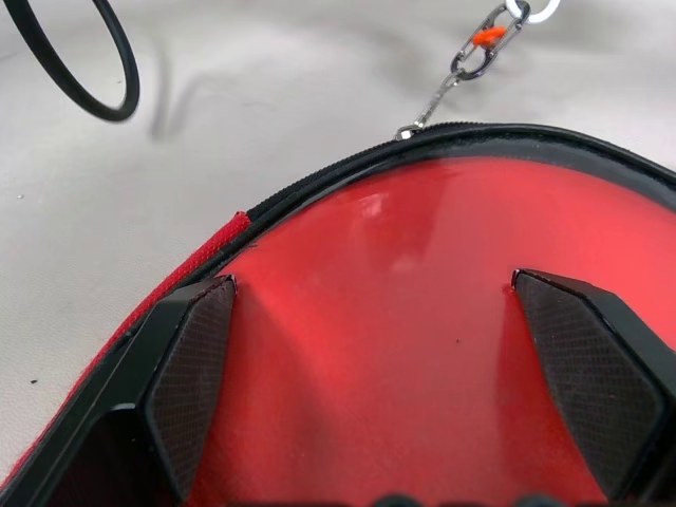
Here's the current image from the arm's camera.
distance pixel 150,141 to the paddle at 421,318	115 mm
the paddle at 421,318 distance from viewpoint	100 mm
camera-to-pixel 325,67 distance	167 mm
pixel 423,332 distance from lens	98 mm
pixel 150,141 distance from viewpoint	150 mm
